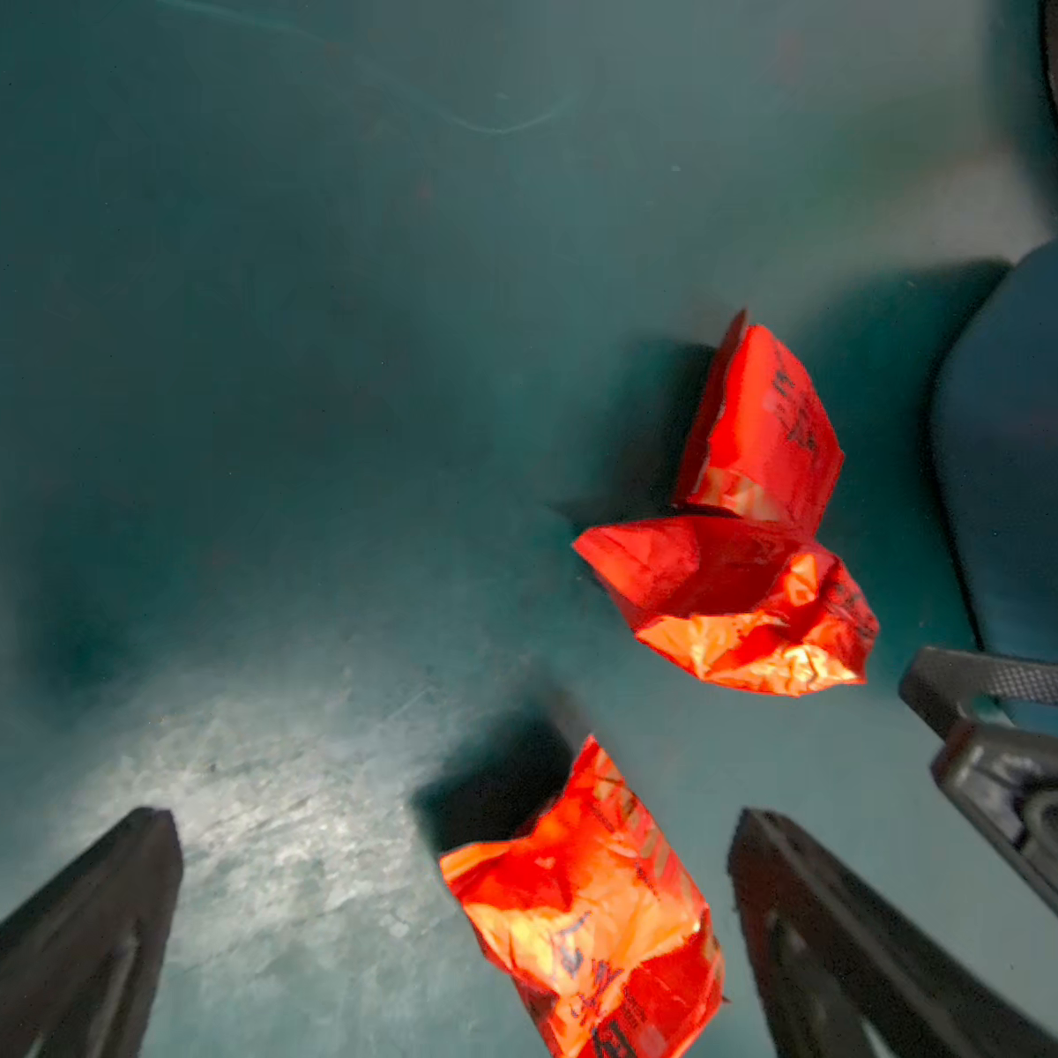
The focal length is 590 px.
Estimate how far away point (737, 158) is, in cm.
19.4
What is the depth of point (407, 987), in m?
0.161
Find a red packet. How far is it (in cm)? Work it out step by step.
Position in the image: (733, 597)
Edge pixels: (597, 576), (878, 632)
Size in pixels = √((878 - 597)² + (632 - 576)²) = 287 px
Real size ≈ 7.6 cm
Distance = focal length · real size / size in pixels = 590 · 7.6 / 287 = 15.6 cm
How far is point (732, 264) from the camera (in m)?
0.196
